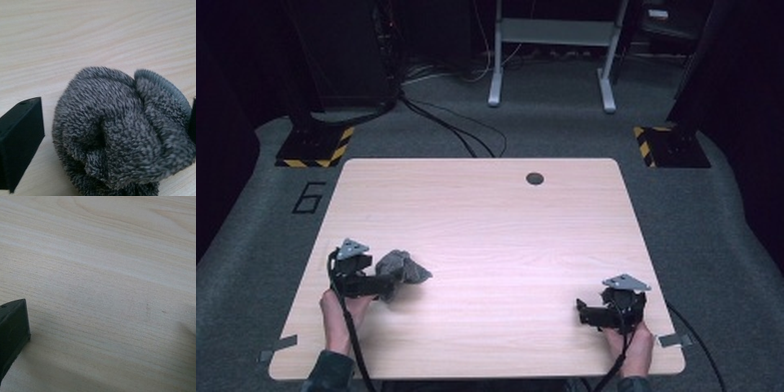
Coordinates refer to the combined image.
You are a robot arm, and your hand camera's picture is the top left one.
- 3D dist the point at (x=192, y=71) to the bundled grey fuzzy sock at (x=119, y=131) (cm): 18.4
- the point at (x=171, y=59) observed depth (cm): 22.8
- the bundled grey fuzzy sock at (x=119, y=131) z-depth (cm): 8.3
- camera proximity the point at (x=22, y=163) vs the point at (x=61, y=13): point at (x=22, y=163)
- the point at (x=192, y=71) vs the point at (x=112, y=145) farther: point at (x=192, y=71)
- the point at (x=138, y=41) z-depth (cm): 23.9
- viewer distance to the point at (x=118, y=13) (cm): 26.7
